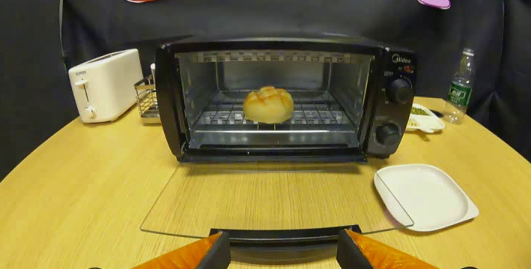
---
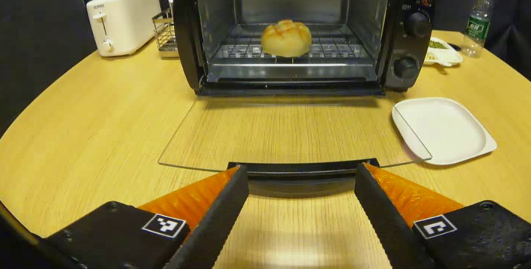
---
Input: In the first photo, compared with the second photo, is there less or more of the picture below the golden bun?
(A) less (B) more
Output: (A) less
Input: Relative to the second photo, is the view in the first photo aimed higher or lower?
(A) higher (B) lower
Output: (A) higher
